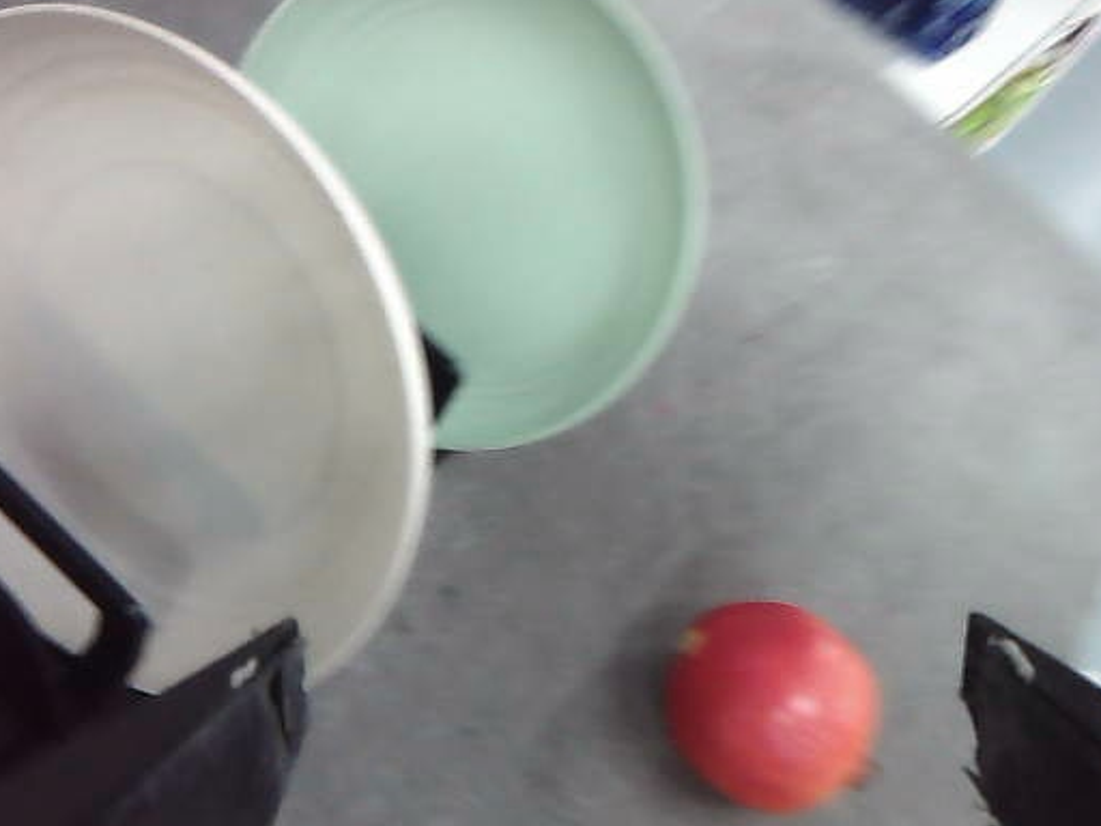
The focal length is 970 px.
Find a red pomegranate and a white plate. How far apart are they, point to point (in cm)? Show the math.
Red pomegranate: pixel (773, 702), depth: about 36.9 cm
White plate: pixel (170, 332), depth: about 30.9 cm
Offset across the image: about 24.0 cm
Depth offset = 36.9 - 30.9 = 6.0 cm
Total distance = sqrt(offset across the image^2 + depth offset^2) = sqrt(24.0^2 + 6.0^2) = 24.7 cm
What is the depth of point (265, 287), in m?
0.293
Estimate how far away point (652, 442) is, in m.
0.503
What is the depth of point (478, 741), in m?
0.377
